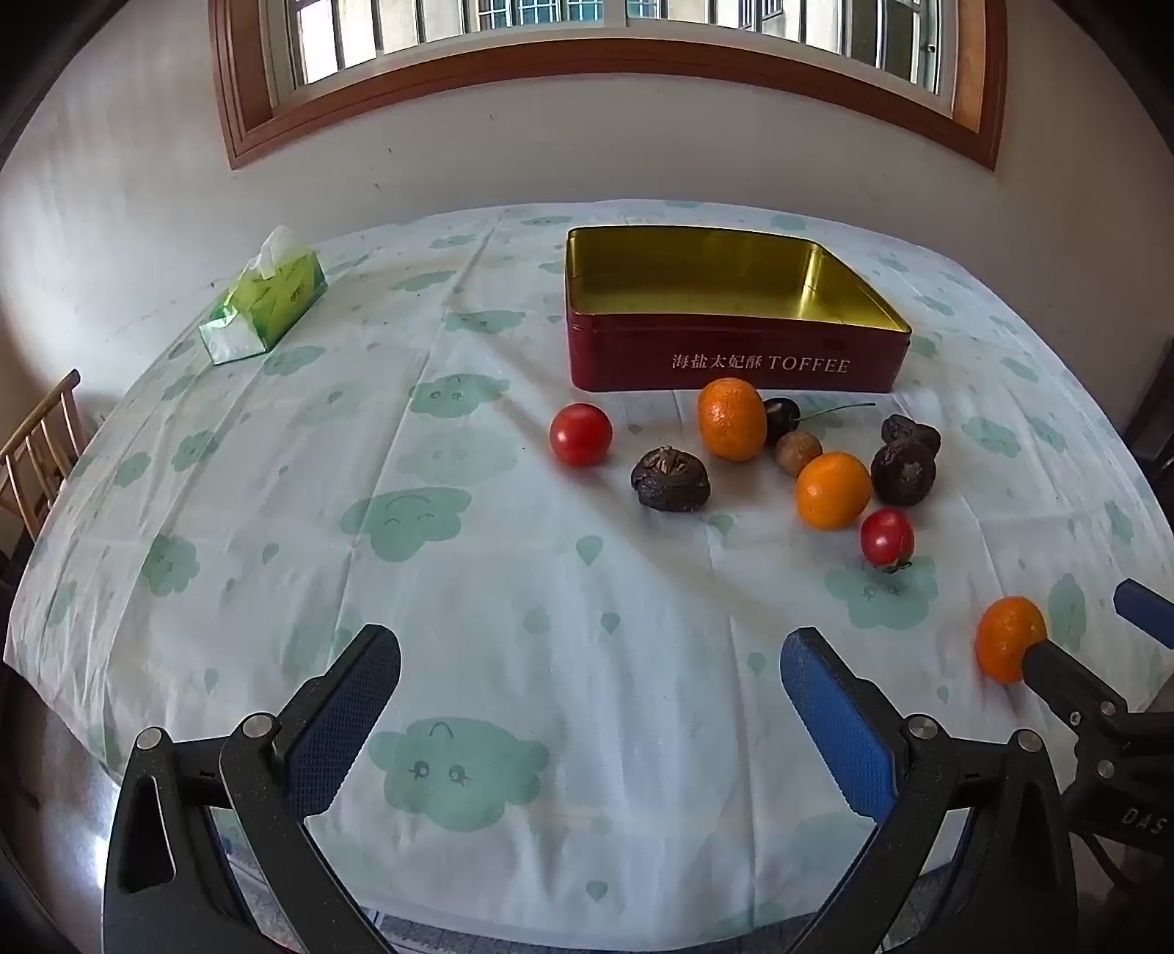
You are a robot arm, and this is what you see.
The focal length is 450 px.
In 'the green tissue pack near (279, 286) is ___ the camera than the dark brown wrinkled fruit near (670, 478)', which phrase, farther from or closer to, would make the sentence wrong? closer to
If a sideways scanning beam hits the dark brown wrinkled fruit near (670, 478) after the green tissue pack near (279, 286), is it travelling toward the right or left? right
To bring the small orange near (731, 415) into the middle of the view after focusing on the green tissue pack near (279, 286), should I tell the operator to pan left or right? right
Were both items moved onto the same ray from the camera without changing their distances, which would be the occluded one, the small orange near (731, 415) or the green tissue pack near (279, 286)? the green tissue pack
With pixel rows counted downward from the top edge, which has the larger row number, the dark brown wrinkled fruit near (670, 478) or the green tissue pack near (279, 286)? the dark brown wrinkled fruit
